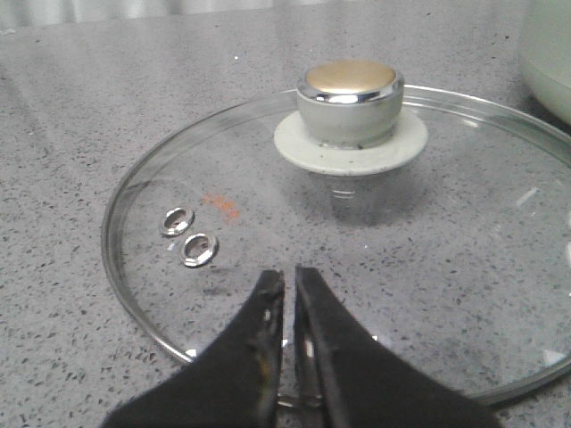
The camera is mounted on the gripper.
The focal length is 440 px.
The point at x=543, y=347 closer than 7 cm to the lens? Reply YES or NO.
NO
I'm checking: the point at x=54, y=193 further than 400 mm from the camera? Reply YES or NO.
NO
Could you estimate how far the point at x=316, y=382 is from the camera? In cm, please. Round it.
The point at x=316, y=382 sits about 7 cm away.
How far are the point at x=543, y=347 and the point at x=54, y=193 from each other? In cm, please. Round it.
25 cm
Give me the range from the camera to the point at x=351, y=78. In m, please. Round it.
About 0.20 m.
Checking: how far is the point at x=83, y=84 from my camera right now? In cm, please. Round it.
The depth is 40 cm.
